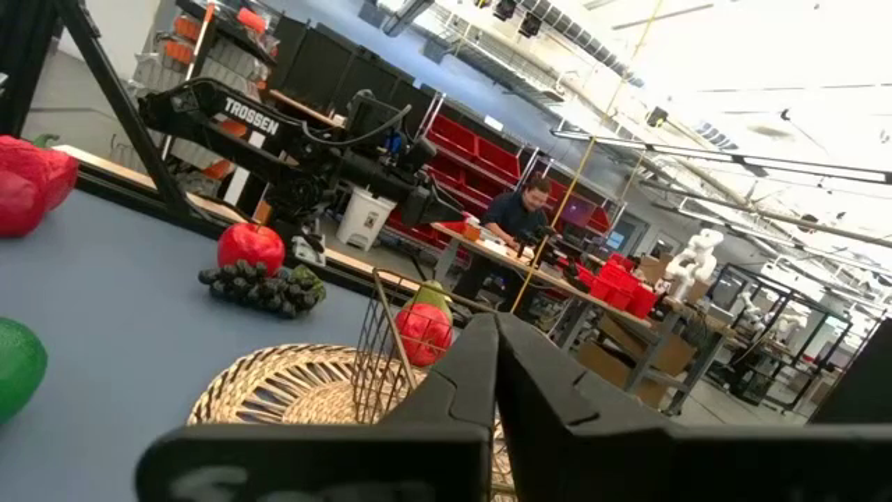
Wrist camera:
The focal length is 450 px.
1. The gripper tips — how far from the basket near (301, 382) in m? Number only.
0.371
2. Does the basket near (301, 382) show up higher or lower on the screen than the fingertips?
lower
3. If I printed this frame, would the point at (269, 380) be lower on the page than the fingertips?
yes
